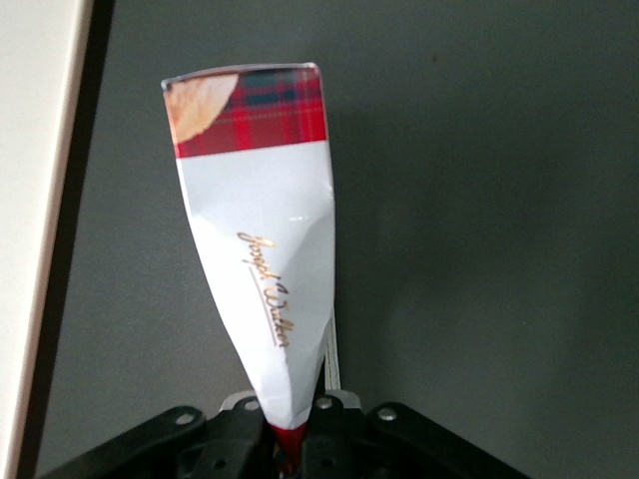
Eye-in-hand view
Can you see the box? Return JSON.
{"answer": true}

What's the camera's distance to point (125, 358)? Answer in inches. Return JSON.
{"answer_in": 7.4}

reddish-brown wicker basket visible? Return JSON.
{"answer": false}

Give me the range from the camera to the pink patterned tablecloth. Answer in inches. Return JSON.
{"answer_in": null}

